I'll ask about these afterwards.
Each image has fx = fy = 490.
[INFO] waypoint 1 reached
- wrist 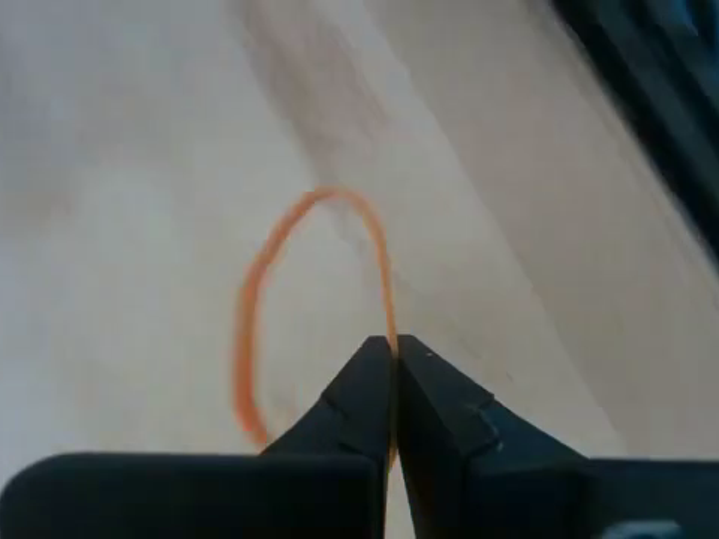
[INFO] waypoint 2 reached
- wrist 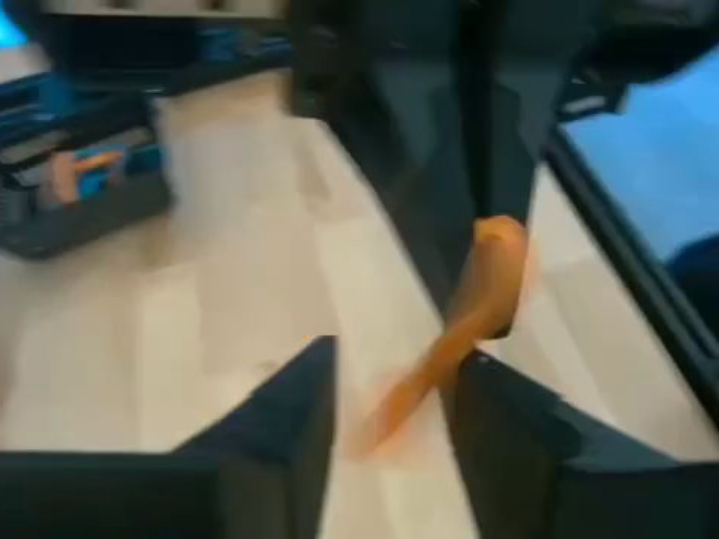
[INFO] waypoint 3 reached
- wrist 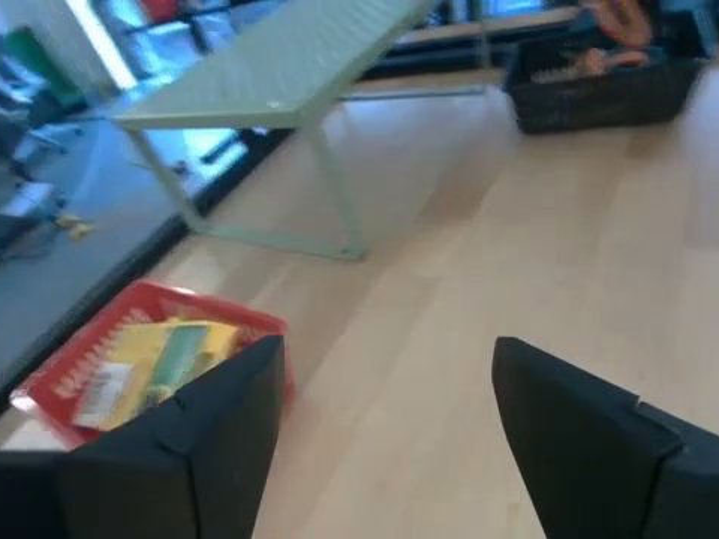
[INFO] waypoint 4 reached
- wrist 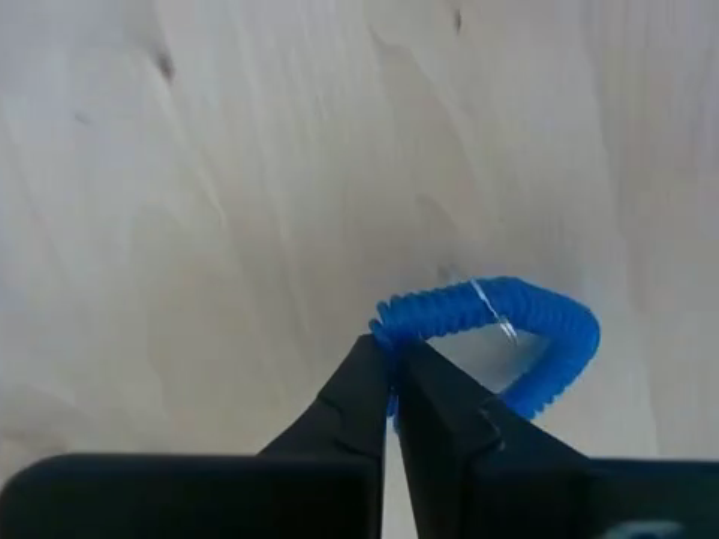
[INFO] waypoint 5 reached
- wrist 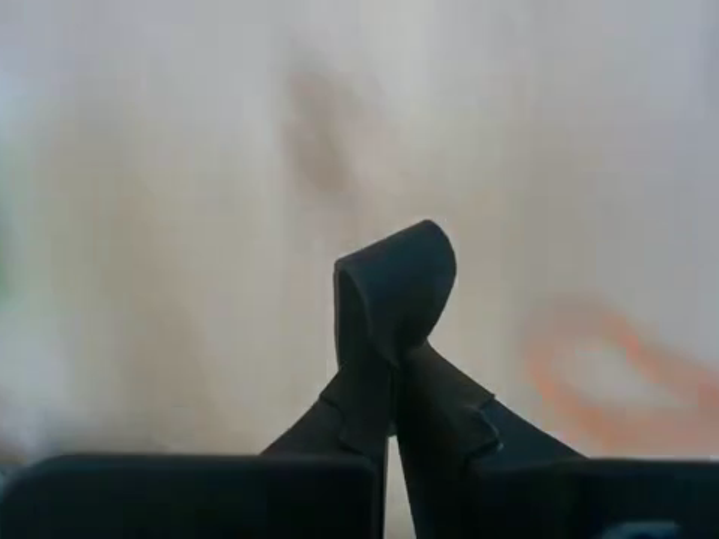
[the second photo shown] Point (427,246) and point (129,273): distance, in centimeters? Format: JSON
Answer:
{"estimate_cm": 32.7}
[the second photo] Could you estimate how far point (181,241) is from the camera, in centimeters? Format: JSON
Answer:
{"estimate_cm": 38.9}
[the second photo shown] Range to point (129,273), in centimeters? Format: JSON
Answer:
{"estimate_cm": 37.7}
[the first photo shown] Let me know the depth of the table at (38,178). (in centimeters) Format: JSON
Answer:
{"estimate_cm": 20.8}
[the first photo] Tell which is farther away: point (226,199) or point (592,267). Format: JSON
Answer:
{"estimate": "point (226,199)"}
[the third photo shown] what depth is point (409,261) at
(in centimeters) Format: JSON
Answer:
{"estimate_cm": 37.7}
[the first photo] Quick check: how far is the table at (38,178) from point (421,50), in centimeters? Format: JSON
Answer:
{"estimate_cm": 17.2}
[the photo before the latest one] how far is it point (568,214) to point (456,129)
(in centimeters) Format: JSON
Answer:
{"estimate_cm": 3.6}
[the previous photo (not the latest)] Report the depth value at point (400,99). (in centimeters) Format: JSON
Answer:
{"estimate_cm": 11.9}
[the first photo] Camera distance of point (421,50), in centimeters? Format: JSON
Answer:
{"estimate_cm": 17.5}
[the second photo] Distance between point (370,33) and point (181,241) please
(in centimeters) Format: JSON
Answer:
{"estimate_cm": 31.9}
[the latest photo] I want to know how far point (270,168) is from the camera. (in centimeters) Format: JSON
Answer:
{"estimate_cm": 19.7}
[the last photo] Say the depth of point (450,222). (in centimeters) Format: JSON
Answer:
{"estimate_cm": 18.2}
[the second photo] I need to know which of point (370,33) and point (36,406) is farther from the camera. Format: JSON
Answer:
{"estimate": "point (36,406)"}
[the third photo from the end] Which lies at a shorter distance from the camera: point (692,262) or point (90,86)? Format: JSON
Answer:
{"estimate": "point (692,262)"}
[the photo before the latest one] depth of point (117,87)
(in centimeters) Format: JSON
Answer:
{"estimate_cm": 11.7}
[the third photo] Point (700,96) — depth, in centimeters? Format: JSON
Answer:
{"estimate_cm": 43.0}
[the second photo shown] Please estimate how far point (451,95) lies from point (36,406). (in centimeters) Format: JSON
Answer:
{"estimate_cm": 35.1}
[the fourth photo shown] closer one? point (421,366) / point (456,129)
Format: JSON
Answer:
{"estimate": "point (421,366)"}
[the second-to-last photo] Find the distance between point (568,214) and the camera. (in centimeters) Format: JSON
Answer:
{"estimate_cm": 12.5}
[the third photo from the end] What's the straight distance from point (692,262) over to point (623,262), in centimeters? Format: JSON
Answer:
{"estimate_cm": 3.7}
